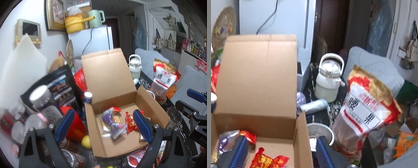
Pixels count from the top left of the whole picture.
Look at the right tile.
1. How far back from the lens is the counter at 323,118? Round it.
53 cm
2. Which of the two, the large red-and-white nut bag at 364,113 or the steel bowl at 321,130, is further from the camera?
The steel bowl
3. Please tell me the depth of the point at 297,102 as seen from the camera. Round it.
52 cm
